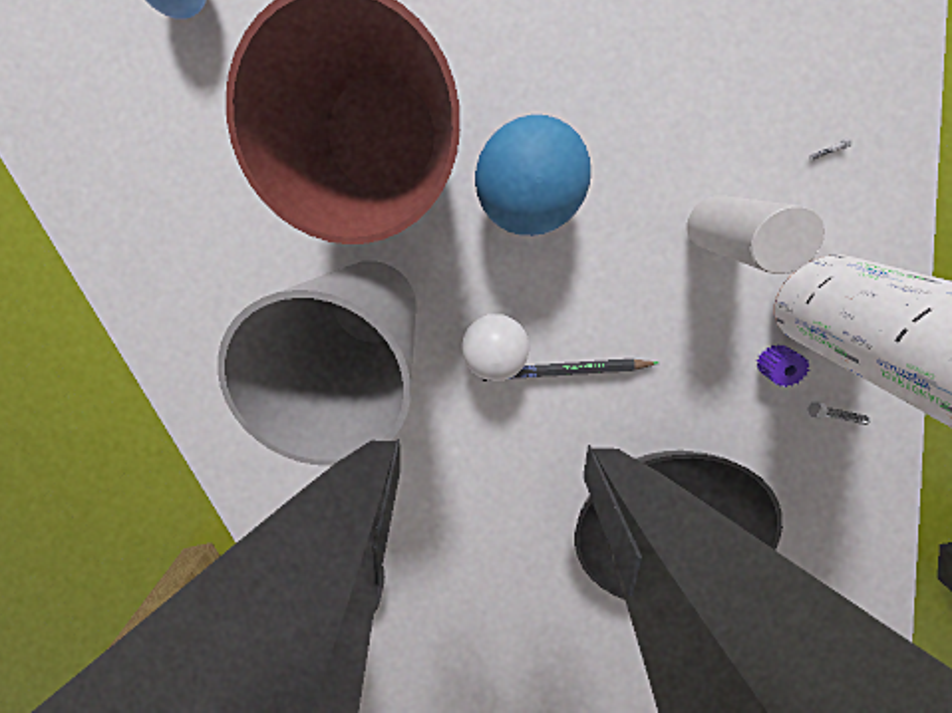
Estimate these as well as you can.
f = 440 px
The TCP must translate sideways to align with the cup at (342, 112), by 7.2 cm to the left.
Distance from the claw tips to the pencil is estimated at 18.5 cm.
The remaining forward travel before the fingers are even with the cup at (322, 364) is 13.1 cm.
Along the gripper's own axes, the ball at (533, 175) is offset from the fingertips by 2.4 cm to the right, 6.2 cm up and 11.6 cm forward.
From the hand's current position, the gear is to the right.
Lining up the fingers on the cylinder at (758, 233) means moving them 11.9 cm to the right and 3.9 cm up.
